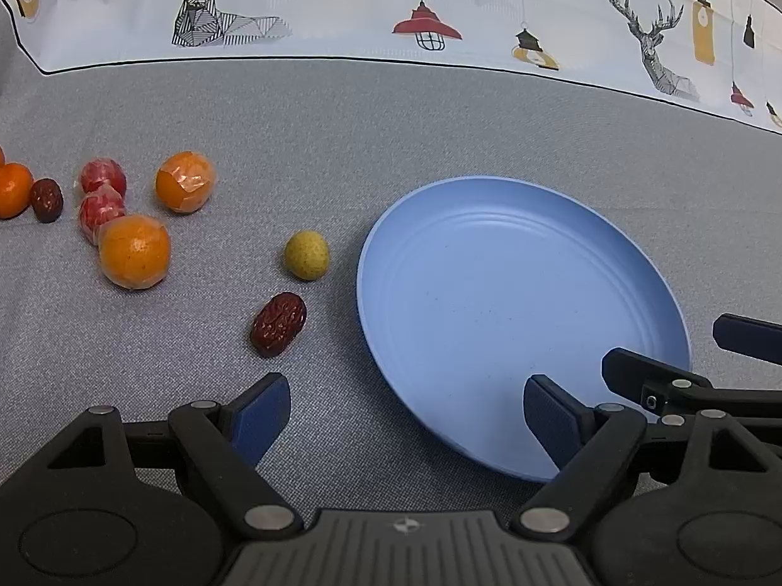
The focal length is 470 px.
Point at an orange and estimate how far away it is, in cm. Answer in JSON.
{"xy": [135, 247], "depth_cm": 20.3}
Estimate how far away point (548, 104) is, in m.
0.454
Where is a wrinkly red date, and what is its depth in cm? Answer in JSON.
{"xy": [278, 323], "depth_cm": 21.5}
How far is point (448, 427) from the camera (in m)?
0.211
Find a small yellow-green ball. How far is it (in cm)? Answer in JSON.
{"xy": [306, 252], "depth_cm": 24.2}
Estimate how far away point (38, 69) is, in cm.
31.2
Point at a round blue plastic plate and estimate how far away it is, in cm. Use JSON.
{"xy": [488, 283], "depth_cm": 27.6}
